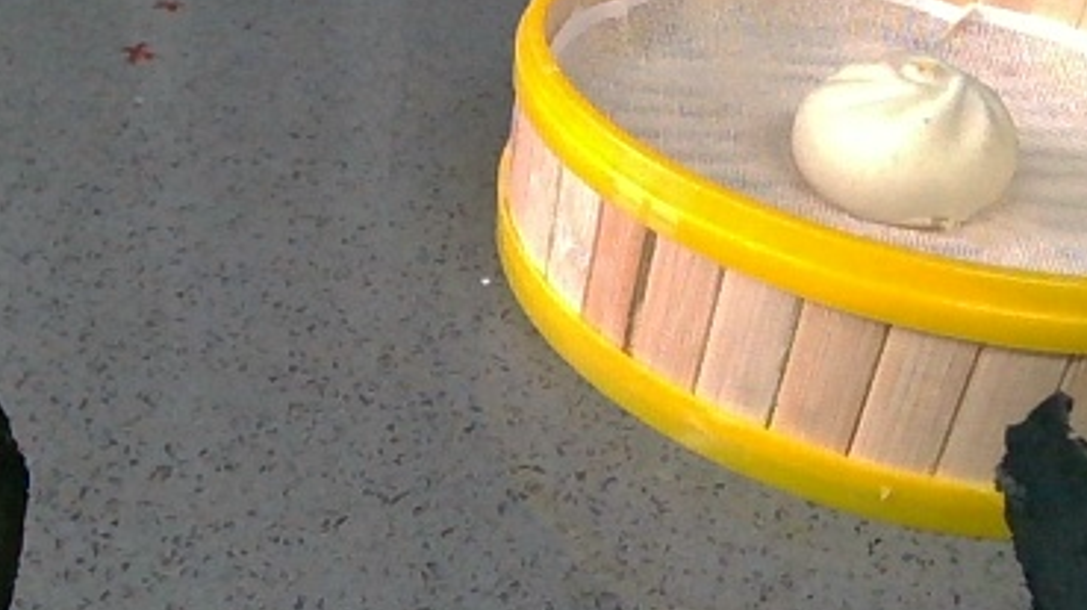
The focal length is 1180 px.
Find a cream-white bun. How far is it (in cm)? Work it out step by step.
Location: (902, 137)
Edge pixels: (793, 139), (1017, 139)
Span in pixels = 1017 - 793 = 224 px
Physical span ≈ 5.8 cm
Distance from the camera = focal length × physical span / span in pixels = 1180 × 5.8 / 224 = 30.6 cm
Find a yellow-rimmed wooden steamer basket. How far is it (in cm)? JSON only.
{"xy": [849, 363], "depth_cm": 24.7}
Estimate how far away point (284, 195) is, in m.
0.370
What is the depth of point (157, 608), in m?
0.234
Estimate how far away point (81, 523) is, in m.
0.252
